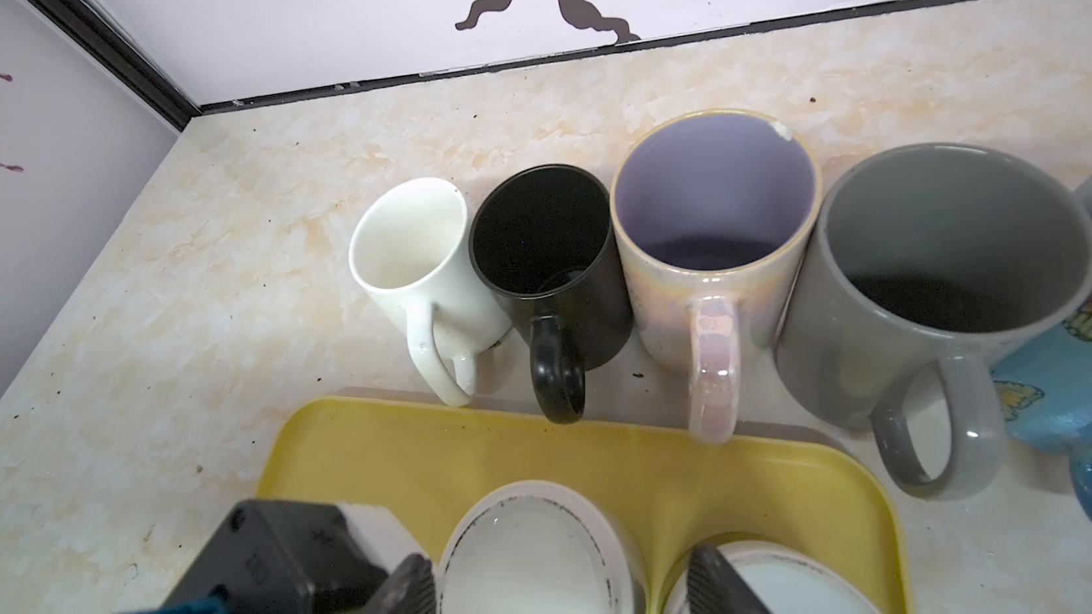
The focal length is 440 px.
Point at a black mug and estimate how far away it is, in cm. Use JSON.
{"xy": [544, 240], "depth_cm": 28.7}
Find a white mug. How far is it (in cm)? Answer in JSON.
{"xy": [407, 248], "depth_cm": 30.2}
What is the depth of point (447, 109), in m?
0.458
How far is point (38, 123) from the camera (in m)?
0.513
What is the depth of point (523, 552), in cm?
17.7
